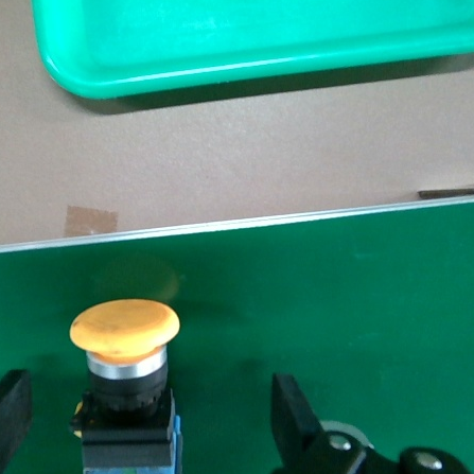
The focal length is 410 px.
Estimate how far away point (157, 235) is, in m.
0.164
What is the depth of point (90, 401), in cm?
14.3
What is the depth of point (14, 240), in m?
0.237
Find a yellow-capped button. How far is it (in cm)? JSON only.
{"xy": [125, 333], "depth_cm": 13.7}
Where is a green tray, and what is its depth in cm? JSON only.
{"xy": [264, 21], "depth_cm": 22.3}
